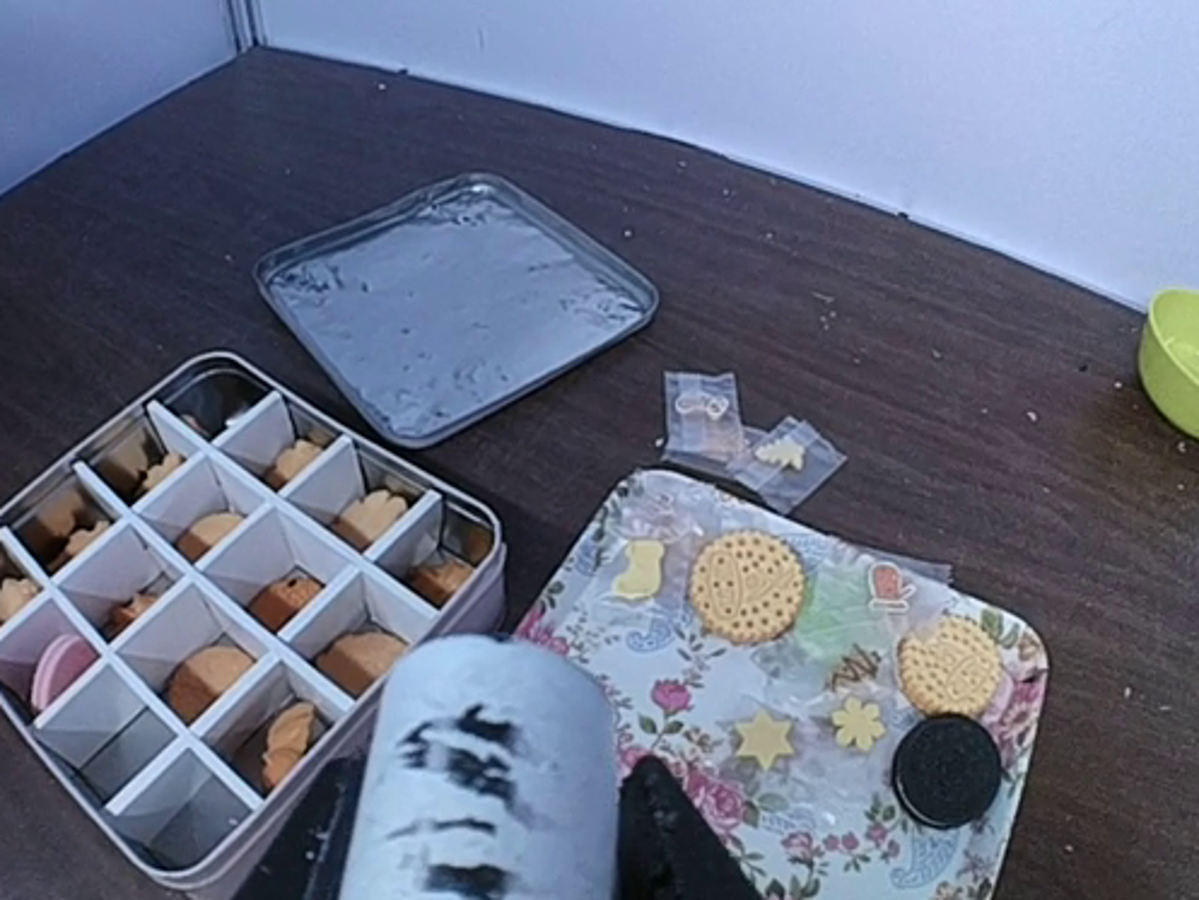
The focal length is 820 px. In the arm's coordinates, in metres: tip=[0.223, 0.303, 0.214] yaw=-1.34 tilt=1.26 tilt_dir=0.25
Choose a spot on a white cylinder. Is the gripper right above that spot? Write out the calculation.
White cylinder: at (483, 833)
Where the gripper would land: (495, 794)
Gap right in the image ≈ 0.001 m
Gap up in the image ≈ -0.015 m
Image right, in the arm's axes = (cos(yaw), sin(yaw)) = (cos(-1.34), sin(-1.34)) = (0.229, -0.973)
Image up, in the arm's axes = (-sin(yaw), cos(yaw)) = (0.973, 0.229)
Move = gap right × image right + gap up × image up = 0.001 × (0.229, -0.973) + (-0.015) × (0.973, 0.229) = (-0.014, -0.004) m
Goal = tip + move = (0.223, 0.303) + (-0.014, -0.004) = (0.209, 0.299) m
Distance to move = √((-0.014)² + (-0.004)²) = 0.015 m
Lined up (within 0.02 m)? 0.015 < 0.02, so yes
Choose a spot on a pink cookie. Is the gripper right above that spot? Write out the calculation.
Pink cookie: at (71, 652)
Where the gripper would land: (495, 794)
Gap right in the image ≈ -0.170 m
Gap up in the image ≈ 0.097 m
Image right, in the arm's axes = (cos(yaw), sin(yaw)) = (cos(-1.34), sin(-1.34)) = (0.229, -0.973)
Image up, in the arm's axes = (-sin(yaw), cos(yaw)) = (0.973, 0.229)
Move = gap right × image right + gap up × image up = -0.170 × (0.229, -0.973) + 0.097 × (0.973, 0.229) = (0.055, 0.188) m
Goal = tip + move = (0.223, 0.303) + (0.055, 0.188) = (0.278, 0.491) m
Distance to move = √(0.055² + 0.188²) = 0.196 m
Lined up (within 0.02 m)? 0.196 ≥ 0.02, so no
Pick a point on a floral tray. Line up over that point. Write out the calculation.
Floral tray: at (816, 826)
Where the gripper would land: (495, 794)
Gap right in the image ≈ 0.108 m
Gap up in the image ≈ 0.039 m, ignoring height (the point only appears below the landing spot because of the viewpoint)
Image right, in the arm's axes = (cos(yaw), sin(yaw)) = (cos(-1.34), sin(-1.34)) = (0.229, -0.973)
Image up, in the arm's axes = (-sin(yaw), cos(yaw)) = (0.973, 0.229)
Move = gap right × image right + gap up × image up = 0.108 × (0.229, -0.973) + 0.039 × (0.973, 0.229) = (0.063, -0.096) m
Goal = tip + move = (0.223, 0.303) + (0.063, -0.096) = (0.286, 0.207) m
Distance to move = √(0.063² + (-0.096)²) = 0.115 m
Lined up to begin with (within 0.02 m)? 0.115 ≥ 0.02, so no
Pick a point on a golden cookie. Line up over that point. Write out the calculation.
Golden cookie: at (746, 577)
Where the gripper would land: (495, 794)
Gap right in the image ≈ 0.094 m
Gap up in the image ≈ 0.142 m
Image right, in the arm's axes = (cos(yaw), sin(yaw)) = (cos(-1.34), sin(-1.34)) = (0.229, -0.973)
Image up, in the arm's axes = (-sin(yaw), cos(yaw)) = (0.973, 0.229)
Move = gap right × image right + gap up × image up = 0.094 × (0.229, -0.973) + 0.142 × (0.973, 0.229) = (0.160, -0.059) m
Goal = tip + move = (0.223, 0.303) + (0.160, -0.059) = (0.383, 0.244) m
Distance to move = √(0.160² + (-0.059)²) = 0.171 m
Lined up to begin with (within 0.02 m)? 0.171 ≥ 0.02, so no
